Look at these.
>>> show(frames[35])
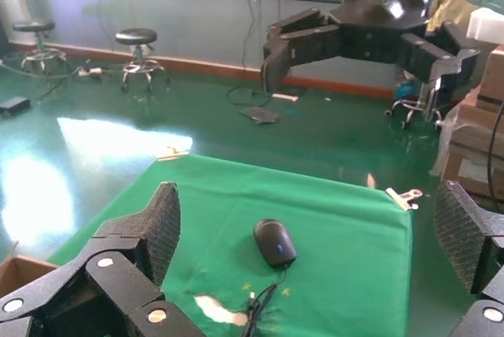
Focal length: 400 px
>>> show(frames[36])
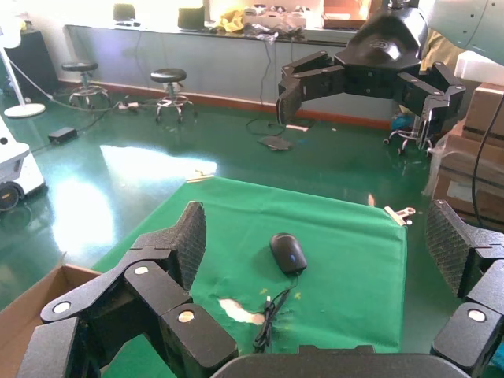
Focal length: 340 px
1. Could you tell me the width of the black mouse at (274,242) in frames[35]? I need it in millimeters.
Looks like 58 mm.
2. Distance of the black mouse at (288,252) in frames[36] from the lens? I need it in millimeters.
Estimated at 681 mm.
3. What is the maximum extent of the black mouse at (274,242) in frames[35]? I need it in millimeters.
Around 91 mm long.
